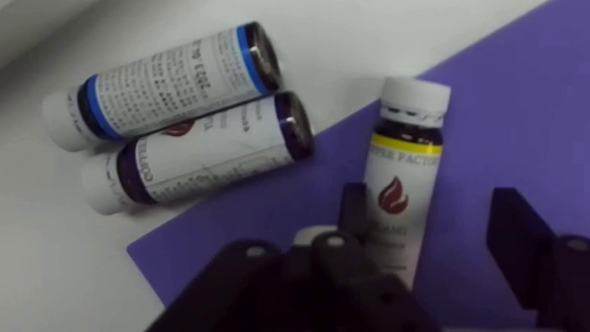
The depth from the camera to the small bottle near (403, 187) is 16.1 centimetres.
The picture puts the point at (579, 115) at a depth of 17.3 centimetres.
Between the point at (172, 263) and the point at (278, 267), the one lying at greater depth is the point at (172, 263).
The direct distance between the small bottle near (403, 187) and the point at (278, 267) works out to 6.1 centimetres.
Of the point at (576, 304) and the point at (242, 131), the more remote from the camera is the point at (242, 131).
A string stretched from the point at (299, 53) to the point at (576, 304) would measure 12.3 centimetres.
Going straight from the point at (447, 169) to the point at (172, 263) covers 11.1 centimetres.
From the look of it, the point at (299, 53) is 18.3 centimetres from the camera.
